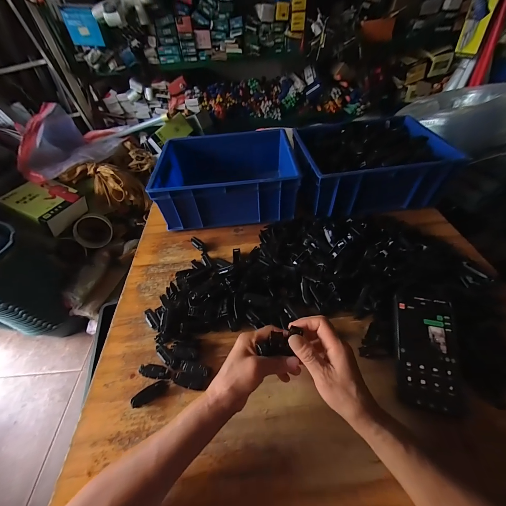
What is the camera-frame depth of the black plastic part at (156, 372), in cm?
36.7
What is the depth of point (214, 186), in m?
0.570
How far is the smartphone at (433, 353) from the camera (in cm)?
34.5
